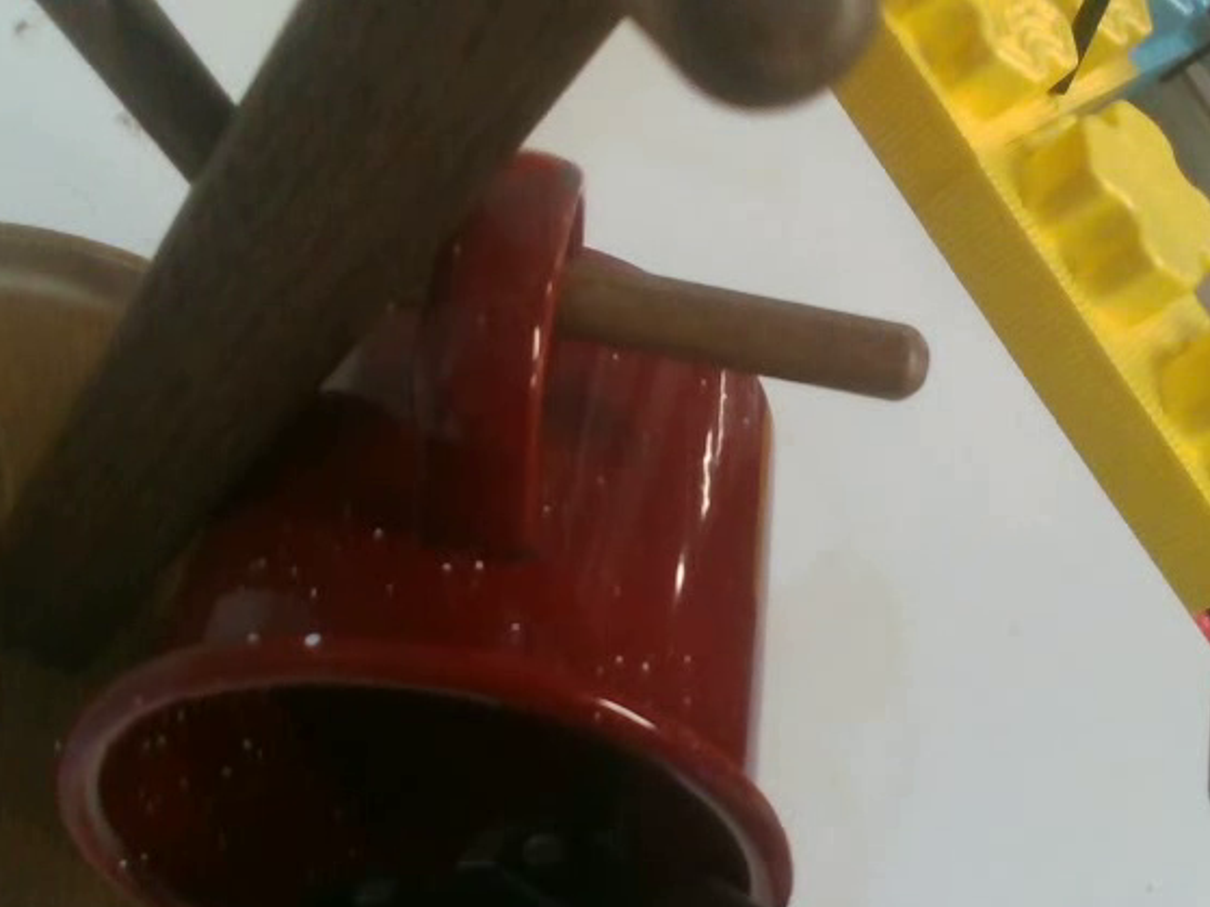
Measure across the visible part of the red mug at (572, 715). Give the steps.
True size ≈ 9.0 cm
Opposite edges: (267, 460), (787, 894)
Size in pixels = √((787 − 267)² + (894 − 460)²) = 677 px
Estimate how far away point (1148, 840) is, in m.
0.43
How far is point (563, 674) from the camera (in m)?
0.15
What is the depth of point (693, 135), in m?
0.44
